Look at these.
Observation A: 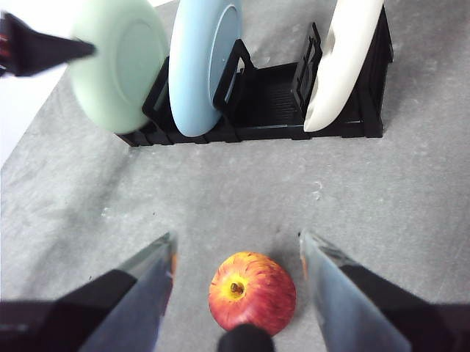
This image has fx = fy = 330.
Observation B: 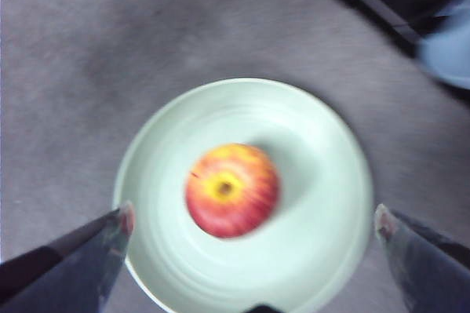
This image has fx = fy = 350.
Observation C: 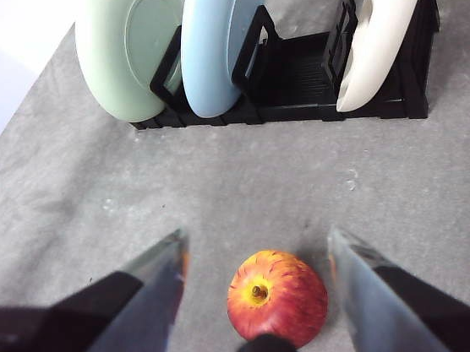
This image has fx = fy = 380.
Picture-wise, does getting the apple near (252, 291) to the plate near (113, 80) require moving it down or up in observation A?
up
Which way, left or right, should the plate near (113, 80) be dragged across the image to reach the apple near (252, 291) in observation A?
right
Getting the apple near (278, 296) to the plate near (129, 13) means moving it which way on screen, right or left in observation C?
left
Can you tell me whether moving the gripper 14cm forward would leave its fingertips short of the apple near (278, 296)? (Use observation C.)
no
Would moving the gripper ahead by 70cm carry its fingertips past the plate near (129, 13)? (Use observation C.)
yes
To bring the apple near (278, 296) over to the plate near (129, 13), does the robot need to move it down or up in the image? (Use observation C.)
up
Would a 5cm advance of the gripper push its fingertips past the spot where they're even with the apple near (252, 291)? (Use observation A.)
no
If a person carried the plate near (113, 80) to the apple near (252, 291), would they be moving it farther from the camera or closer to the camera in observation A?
closer
